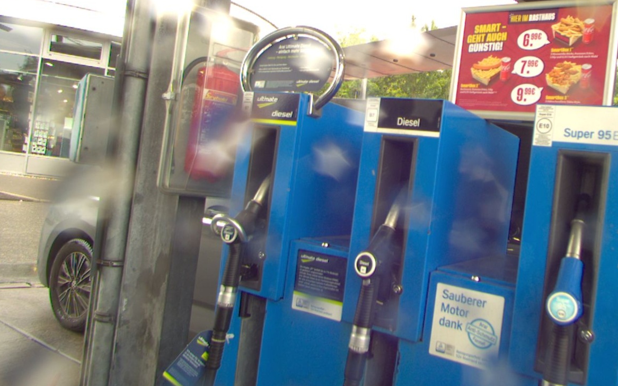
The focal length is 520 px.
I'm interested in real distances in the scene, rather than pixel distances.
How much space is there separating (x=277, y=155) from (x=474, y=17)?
0.67 m

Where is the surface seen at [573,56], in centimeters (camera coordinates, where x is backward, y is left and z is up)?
(-117, -63, 31)

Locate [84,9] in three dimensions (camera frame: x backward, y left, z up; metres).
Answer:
(-13.45, 5.52, 4.38)

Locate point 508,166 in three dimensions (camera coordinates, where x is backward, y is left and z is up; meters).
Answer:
(-1.53, -0.61, 0.08)

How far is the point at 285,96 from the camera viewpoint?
131 centimetres

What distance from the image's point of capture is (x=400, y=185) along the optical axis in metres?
1.88

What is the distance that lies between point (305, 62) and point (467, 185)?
52 centimetres

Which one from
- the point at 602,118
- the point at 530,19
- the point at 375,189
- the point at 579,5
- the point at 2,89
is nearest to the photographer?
the point at 602,118

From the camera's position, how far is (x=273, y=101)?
1.42 metres

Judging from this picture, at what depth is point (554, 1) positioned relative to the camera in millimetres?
1111

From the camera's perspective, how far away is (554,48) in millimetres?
1190

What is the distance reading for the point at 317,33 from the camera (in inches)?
56.0

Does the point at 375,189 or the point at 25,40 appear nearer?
the point at 375,189

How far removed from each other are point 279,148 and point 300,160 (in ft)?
0.27

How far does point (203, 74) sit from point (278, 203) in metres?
1.22

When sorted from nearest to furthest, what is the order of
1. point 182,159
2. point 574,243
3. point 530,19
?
point 530,19 < point 182,159 < point 574,243

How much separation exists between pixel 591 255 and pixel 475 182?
1.17 meters

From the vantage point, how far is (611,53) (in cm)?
109

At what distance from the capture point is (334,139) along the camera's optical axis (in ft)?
4.61

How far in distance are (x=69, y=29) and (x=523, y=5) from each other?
14591 mm

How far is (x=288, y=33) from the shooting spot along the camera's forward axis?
137 cm

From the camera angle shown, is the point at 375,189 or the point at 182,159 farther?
the point at 182,159

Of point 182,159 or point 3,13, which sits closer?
point 182,159
